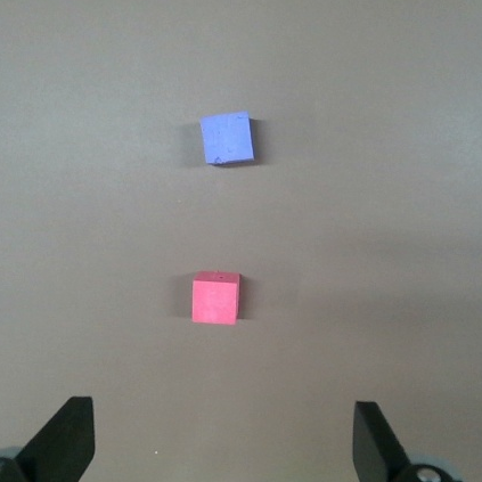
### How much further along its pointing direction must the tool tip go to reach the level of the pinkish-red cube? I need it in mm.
437 millimetres

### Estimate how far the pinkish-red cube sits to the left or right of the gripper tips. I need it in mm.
41 millimetres left

